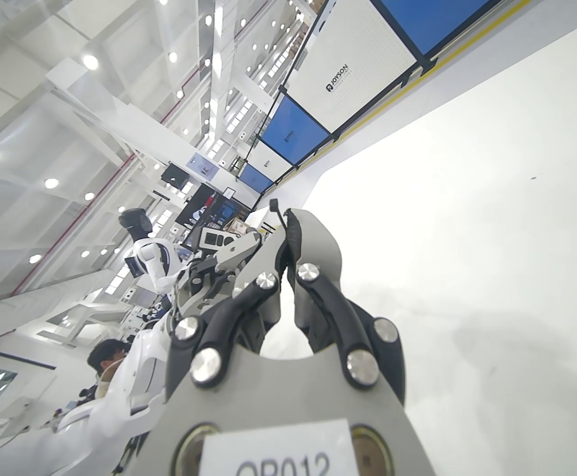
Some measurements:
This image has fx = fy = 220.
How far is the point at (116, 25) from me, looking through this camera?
The camera depth at the point at (116, 25) is 10.5 ft.
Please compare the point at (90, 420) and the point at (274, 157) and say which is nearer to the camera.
Comparing the point at (90, 420) with the point at (274, 157), the nearer to the camera is the point at (90, 420).
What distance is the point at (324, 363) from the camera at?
From the viewpoint of this photo, the point at (324, 363) is 0.2 ft away.
